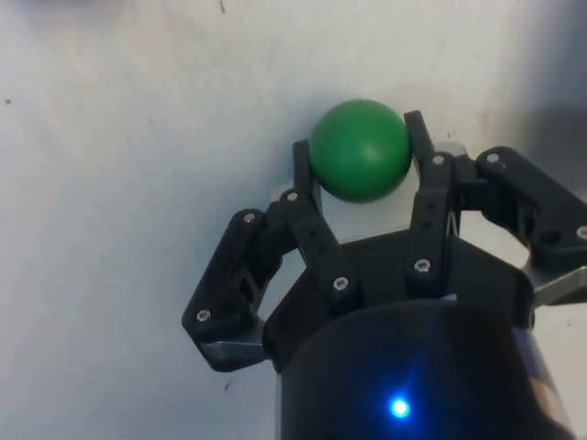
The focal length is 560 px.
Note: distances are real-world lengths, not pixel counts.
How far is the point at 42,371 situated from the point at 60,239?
11.5 centimetres

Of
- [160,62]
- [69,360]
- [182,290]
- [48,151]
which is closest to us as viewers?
[160,62]

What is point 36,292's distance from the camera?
33.8cm

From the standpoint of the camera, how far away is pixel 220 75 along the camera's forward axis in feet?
0.866

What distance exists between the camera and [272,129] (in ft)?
0.919

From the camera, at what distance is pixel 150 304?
34.5 cm

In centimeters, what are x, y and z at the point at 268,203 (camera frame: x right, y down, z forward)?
(-1.5, -1.5, 30.4)

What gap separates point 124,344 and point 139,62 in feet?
0.619

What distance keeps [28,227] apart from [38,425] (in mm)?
180

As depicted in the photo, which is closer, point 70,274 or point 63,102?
point 63,102

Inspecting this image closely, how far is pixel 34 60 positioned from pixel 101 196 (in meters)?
0.075

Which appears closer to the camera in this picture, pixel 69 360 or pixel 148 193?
pixel 148 193

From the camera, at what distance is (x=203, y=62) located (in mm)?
260

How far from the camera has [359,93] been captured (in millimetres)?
270

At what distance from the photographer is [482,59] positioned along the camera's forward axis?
26.2cm

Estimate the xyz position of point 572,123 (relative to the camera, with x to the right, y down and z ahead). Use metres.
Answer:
(0.139, -0.053, 0.281)

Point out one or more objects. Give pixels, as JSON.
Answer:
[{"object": "ball", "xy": [360, 150]}]

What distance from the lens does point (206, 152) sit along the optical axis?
11.28 inches
